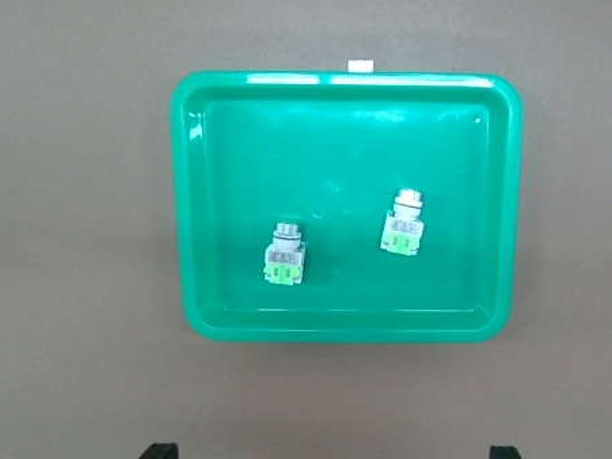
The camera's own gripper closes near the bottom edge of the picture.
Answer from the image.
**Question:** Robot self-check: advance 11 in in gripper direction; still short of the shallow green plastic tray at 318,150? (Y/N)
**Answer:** Y

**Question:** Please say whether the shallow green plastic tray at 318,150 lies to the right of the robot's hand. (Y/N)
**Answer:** N

